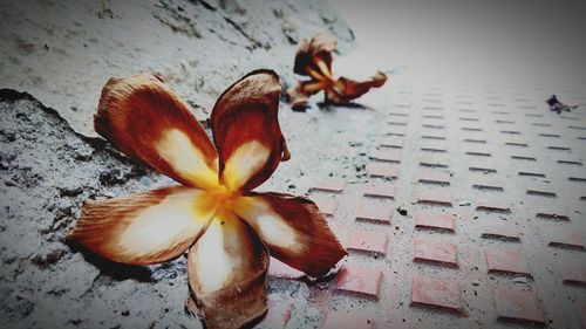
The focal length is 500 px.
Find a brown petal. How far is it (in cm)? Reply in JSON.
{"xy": [144, 225], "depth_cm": 11.7}
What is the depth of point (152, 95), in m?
0.124
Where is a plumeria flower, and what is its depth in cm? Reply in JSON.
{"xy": [324, 76], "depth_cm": 25.8}
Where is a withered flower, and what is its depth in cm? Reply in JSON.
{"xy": [206, 194], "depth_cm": 12.7}
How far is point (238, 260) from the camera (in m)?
0.117
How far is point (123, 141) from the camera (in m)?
0.122
